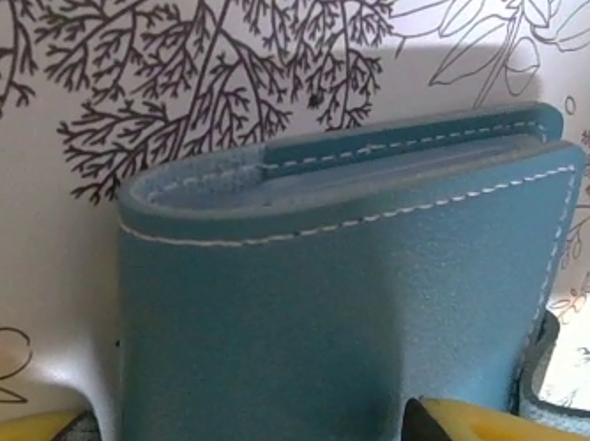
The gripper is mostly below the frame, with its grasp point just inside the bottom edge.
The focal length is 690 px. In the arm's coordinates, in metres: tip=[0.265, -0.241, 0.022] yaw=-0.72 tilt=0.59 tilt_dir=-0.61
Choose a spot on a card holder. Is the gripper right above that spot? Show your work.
Card holder: pixel (334, 269)
Where the gripper would land: (245, 430)
Error right in the picture ≈ 0.007 m
Error up in the picture ≈ 0.028 m
Picture right, in the arm's axes = (cos(yaw), sin(yaw)) = (cos(-0.72), sin(-0.72)) = (0.752, -0.659)
Picture up, in the arm's axes = (-sin(yaw), cos(yaw)) = (0.659, 0.752)
Move = error right × picture right + error up × picture up = 0.007 × (0.752, -0.659) + 0.028 × (0.659, 0.752) = (0.024, 0.016) m
New position = tip + move = (0.265, -0.241) + (0.024, 0.016) = (0.289, -0.225) m
Distance to move = √(0.024² + 0.016²) = 0.029 m
Lined up (within 0.02 m)? 0.029 ≥ 0.02, so no
